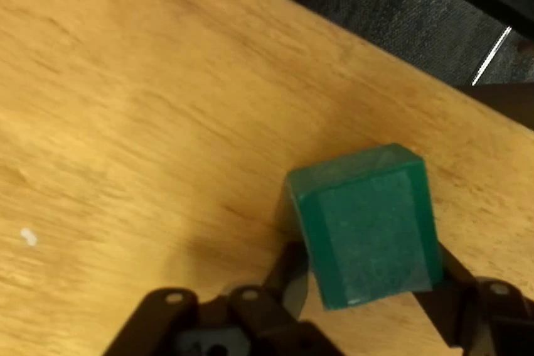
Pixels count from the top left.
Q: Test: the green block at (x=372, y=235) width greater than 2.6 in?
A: no
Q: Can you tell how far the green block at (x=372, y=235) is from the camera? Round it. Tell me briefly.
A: Approximately 5 in.
